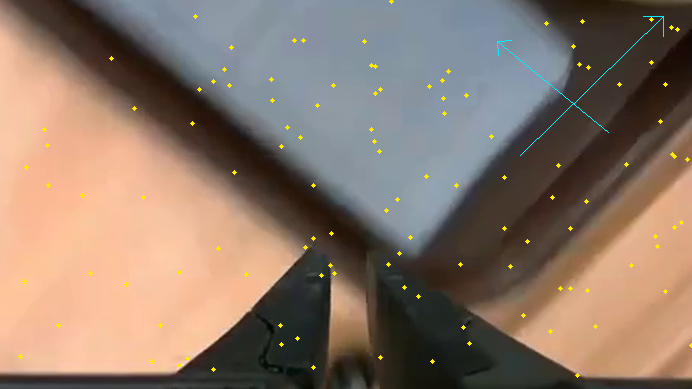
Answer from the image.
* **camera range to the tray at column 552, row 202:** 26.3 centimetres
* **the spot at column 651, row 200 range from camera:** 28.8 centimetres
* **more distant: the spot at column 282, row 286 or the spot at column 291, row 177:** the spot at column 291, row 177
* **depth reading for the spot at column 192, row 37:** 20.8 centimetres
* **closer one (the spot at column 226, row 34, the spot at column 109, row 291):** the spot at column 226, row 34
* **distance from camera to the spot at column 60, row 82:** 21.2 centimetres
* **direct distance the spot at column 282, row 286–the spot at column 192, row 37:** 15.9 centimetres
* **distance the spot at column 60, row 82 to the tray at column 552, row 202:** 24.4 centimetres
